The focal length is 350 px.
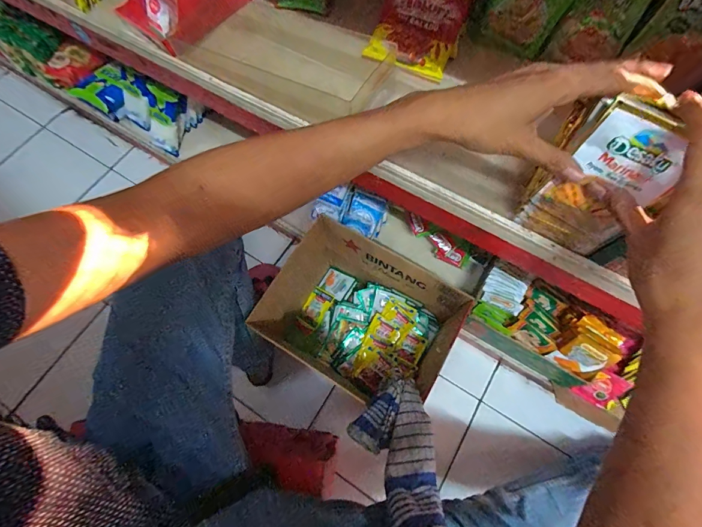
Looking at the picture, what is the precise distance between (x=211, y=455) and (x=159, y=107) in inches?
33.33

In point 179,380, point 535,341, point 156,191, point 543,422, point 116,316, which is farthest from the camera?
point 543,422

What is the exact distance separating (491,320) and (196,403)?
1.804ft

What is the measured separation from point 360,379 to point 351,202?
0.395 m

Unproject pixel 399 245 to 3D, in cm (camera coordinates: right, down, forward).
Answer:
(12.4, -4.7, 87.9)

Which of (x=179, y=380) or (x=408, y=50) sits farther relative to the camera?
(x=408, y=50)

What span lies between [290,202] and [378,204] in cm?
50.4

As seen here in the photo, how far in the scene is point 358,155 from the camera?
11.75 inches

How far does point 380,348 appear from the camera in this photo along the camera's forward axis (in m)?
0.755

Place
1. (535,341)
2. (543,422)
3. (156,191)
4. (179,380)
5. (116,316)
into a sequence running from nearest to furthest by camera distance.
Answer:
(156,191)
(116,316)
(179,380)
(535,341)
(543,422)

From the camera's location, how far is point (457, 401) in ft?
2.886

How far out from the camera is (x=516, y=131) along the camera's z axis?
0.292m

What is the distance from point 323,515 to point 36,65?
1.355 meters

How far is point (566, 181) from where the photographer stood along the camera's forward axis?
317mm

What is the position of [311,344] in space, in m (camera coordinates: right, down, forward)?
(-0.092, 0.187, 0.800)

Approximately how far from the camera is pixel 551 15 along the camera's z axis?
17.47 inches

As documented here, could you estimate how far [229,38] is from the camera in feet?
1.753

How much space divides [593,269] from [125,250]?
1.457ft

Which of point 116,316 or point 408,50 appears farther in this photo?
point 408,50

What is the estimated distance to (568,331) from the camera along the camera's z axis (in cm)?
67.2

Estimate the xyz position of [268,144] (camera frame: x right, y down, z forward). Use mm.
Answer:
(-67, -96, 279)

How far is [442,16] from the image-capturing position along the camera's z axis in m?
0.488

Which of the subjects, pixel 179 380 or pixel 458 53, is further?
pixel 458 53
